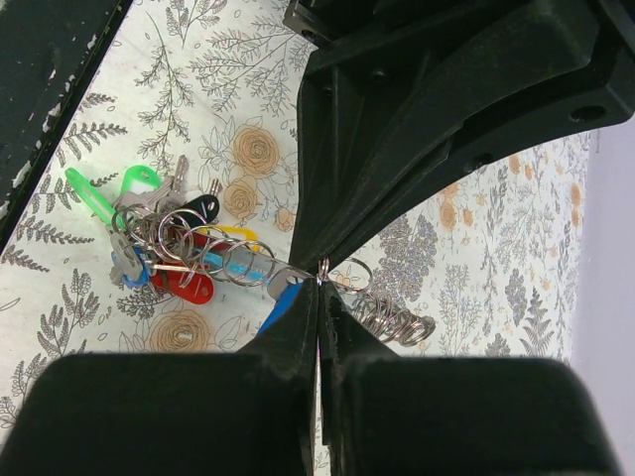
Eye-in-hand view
Which one is closer to the lens, the spot at column 608, row 314 or the spot at column 203, row 336, in this image?
Answer: the spot at column 203, row 336
Please report the distance between the lens and the spot at column 85, row 237.
Answer: 22.6cm
What's the straight distance from the spot at column 320, row 338 over to the spot at column 203, row 336?
Answer: 19.2cm
What's the distance from my viewpoint to the spot at column 204, row 104?
Answer: 27.4cm
Depth estimate for the spot at column 324, row 316, please.
Answer: 10.4cm
Of the spot at column 320, row 338 and the spot at column 100, row 66, which is a longer way from the camera?
Answer: the spot at column 100, row 66
Distance from the spot at column 608, row 314 to the spot at column 324, row 316?
Answer: 67.6cm
